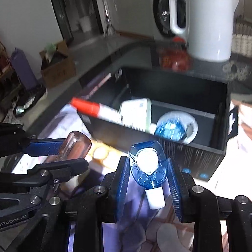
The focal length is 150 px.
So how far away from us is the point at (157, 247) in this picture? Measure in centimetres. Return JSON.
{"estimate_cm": 12.3}
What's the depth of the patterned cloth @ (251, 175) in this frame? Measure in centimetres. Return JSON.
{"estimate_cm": 14.0}
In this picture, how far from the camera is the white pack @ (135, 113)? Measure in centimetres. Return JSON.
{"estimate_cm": 23.1}
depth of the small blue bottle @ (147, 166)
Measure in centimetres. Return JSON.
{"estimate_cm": 11.4}
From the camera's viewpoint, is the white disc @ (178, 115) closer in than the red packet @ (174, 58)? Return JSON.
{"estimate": true}
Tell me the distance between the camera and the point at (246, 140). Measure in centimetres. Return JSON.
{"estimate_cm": 17.4}
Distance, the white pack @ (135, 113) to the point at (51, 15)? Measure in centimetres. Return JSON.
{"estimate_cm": 173.7}
